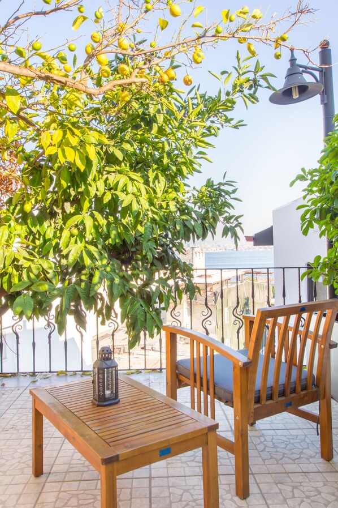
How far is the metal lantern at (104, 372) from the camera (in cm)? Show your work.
Edge pixels: (105, 346), (106, 406)
True size ≈ 27.5 cm
Size in pixels = √((106 - 105)² + (406 - 346)²) = 60 px
Focal length ≈ 370 px
Depth = focal length · true size / size in pixels = 370 · 27.5 / 60 = 169.6 cm
